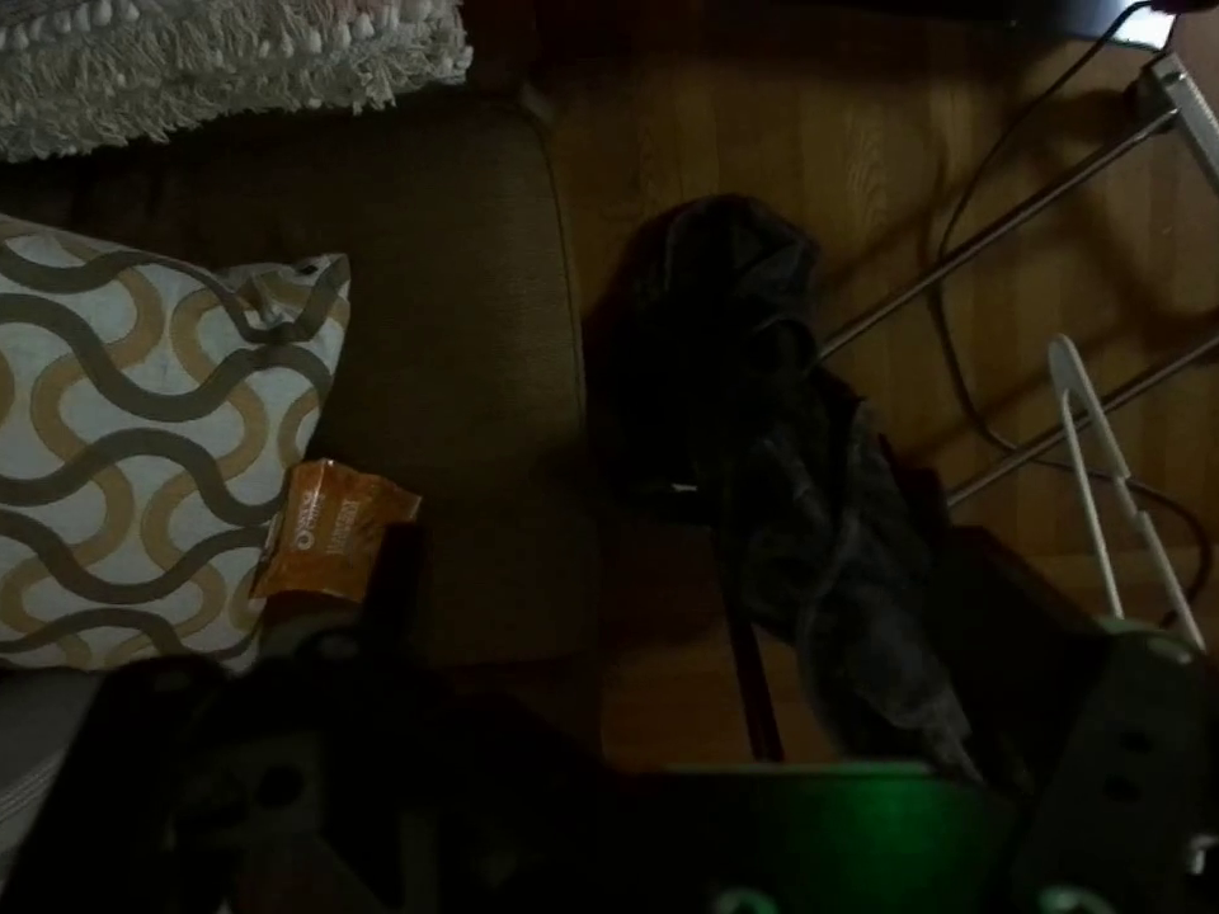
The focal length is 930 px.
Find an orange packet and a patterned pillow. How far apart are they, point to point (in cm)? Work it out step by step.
Orange packet: pixel (337, 526), depth ≈ 86.3 cm
Patterned pillow: pixel (62, 420), depth ≈ 73.7 cm
Difference across the image ≈ 21.6 cm
Depth difference = 86.3 - 73.7 = 12.6 cm
Straight-line distance = sqrt(difference across the image^2 + depth difference^2) = sqrt(21.6^2 + 12.6^2) = 25.0 cm
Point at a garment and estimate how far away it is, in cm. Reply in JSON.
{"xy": [814, 508], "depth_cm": 61.3}
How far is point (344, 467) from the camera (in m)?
0.85
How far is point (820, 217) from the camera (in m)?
1.20
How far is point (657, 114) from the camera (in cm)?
118.5
